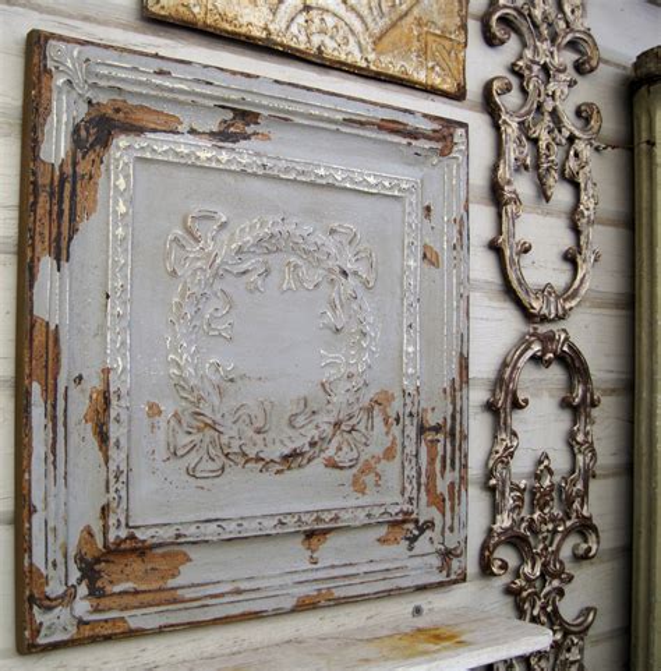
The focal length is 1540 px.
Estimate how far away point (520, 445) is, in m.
2.001
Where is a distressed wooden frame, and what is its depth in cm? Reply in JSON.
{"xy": [91, 367], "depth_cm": 161.9}
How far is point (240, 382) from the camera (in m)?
1.724
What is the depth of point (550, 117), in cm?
204.2
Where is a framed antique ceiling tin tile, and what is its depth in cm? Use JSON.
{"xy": [230, 346], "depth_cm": 172.0}
